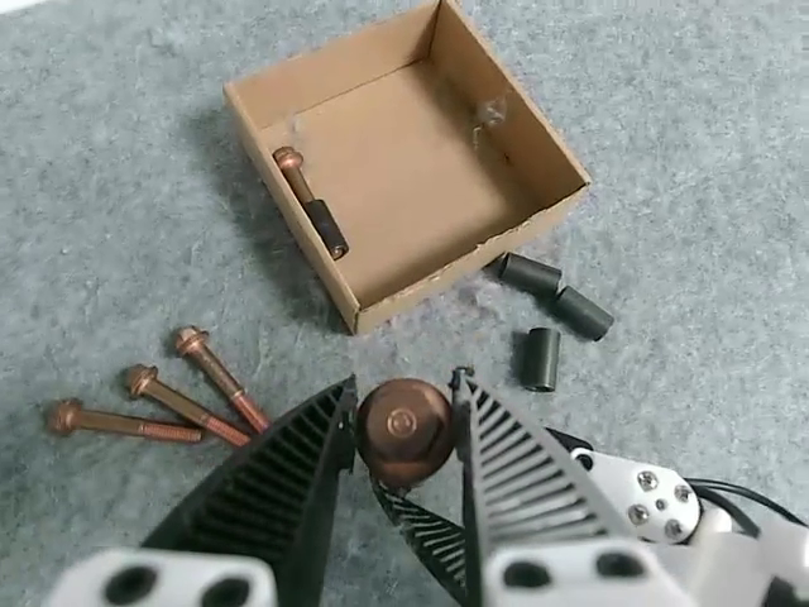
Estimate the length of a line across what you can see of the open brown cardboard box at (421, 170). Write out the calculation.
Actual span ≈ 15.9 cm
Edges: (347, 36), (476, 270)
Span in pixels = sqrt((476 - 347)^2 + (270 - 36)^2) = 267 px
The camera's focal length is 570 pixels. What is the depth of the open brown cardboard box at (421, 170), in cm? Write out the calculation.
Depth = focal length * actual span / span in pixels = 570 * 15.9 / 267 = 33.9 cm
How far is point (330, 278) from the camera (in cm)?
29.8
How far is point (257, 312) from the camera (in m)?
0.330
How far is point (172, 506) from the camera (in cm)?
29.2
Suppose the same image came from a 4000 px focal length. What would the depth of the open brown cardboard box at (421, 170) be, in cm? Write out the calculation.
Depth = focal length * actual span / span in pixels = 4000 * 15.9 / 267 = 238.2 cm
